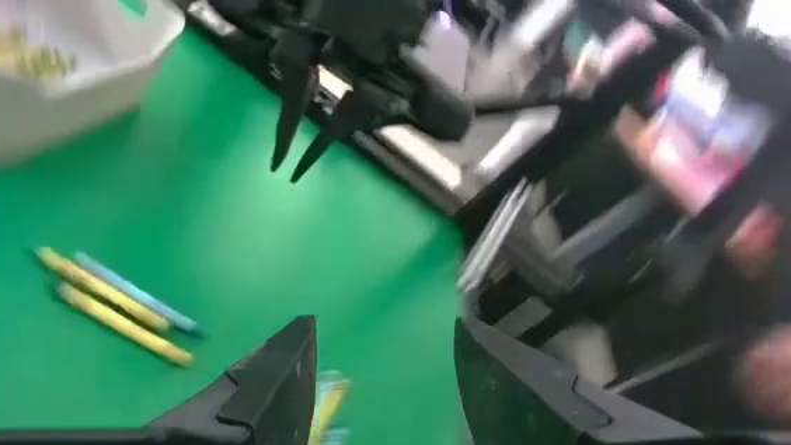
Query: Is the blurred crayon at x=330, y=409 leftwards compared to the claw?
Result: Yes.
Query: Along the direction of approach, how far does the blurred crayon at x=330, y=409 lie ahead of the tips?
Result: That'd be 172 mm.
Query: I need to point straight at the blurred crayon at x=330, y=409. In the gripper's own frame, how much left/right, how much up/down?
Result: It's 22 mm left and 158 mm down in the gripper's frame.
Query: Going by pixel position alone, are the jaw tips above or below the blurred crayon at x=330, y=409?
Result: The jaw tips appear above the blurred crayon at x=330, y=409 in the picture.
